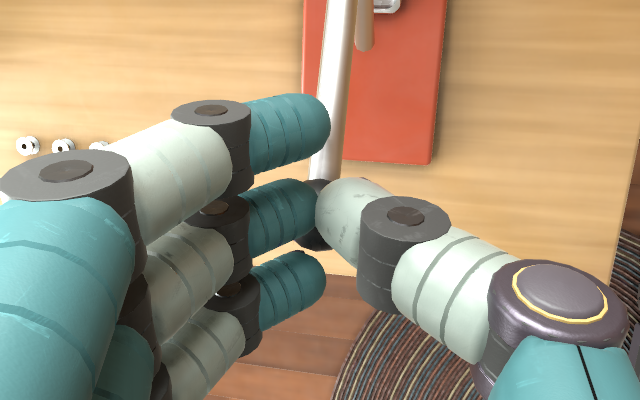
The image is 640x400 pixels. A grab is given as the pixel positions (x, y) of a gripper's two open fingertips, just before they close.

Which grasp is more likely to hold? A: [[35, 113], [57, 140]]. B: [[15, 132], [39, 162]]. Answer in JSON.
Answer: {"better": "B", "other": "misses"}

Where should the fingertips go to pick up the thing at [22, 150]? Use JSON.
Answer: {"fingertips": [[24, 126], [35, 163]]}

